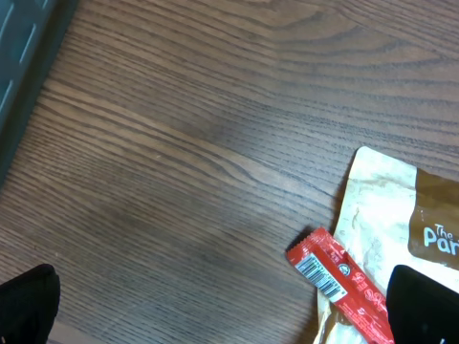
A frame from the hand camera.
(1) To slide the red stick pack at [318, 257] toward the centre of the photo, which side of it should I push, left or right?
Solution: Right.
(2) If the red stick pack at [318, 257] and the brown snack pouch at [423, 221] swapped places, which way would the red stick pack at [318, 257] have to move across the image, right or left?
Solution: Right.
